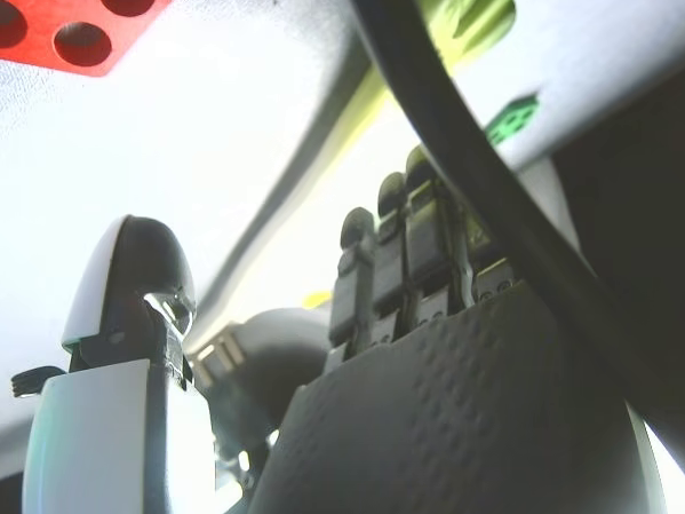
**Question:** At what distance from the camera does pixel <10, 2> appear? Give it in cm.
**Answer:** Approximately 9.8 cm.

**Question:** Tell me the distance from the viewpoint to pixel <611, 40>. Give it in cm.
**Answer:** Looks like 31.7 cm.

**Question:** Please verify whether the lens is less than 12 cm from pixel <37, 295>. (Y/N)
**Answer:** N

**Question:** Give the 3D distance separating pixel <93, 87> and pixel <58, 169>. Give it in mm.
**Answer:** Around 43 mm, point to point.

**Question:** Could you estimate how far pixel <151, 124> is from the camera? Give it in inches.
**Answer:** About 6.4 in.

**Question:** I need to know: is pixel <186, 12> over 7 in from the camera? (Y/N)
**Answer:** N

